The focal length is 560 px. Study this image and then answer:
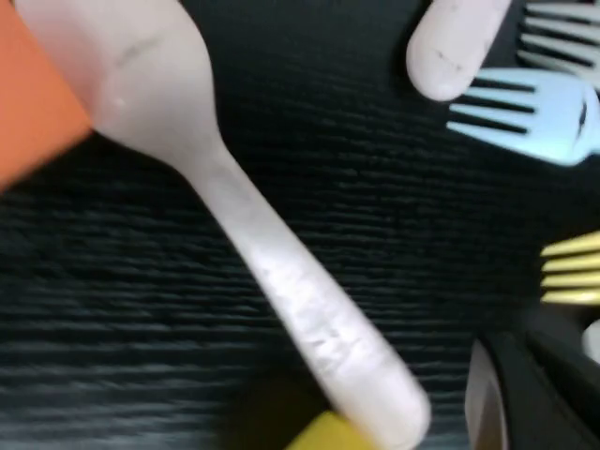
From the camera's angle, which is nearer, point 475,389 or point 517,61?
point 475,389

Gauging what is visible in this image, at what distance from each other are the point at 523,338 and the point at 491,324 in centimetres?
9.8

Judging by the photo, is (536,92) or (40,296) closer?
(40,296)

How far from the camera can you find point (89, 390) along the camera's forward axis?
143 mm

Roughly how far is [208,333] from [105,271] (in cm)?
3.2

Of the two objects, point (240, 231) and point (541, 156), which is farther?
point (541, 156)

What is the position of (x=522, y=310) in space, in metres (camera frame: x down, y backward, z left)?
(0.028, -0.206, -0.082)

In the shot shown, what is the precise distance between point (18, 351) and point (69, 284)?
1.9 cm

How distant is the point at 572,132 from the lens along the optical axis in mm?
192

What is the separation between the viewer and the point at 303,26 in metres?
0.163

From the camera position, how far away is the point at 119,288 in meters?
0.145

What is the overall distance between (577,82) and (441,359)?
104mm

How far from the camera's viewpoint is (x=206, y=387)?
156mm

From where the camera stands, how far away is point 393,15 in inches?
6.94

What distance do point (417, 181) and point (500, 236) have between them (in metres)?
0.040

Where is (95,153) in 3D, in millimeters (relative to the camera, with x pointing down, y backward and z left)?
(-20, -141, 50)

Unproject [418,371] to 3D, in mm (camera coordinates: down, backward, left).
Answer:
(46, -187, -40)

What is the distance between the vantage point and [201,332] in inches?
6.09

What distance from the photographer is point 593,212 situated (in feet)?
0.717

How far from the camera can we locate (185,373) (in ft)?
0.503

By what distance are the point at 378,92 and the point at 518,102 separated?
0.052 m
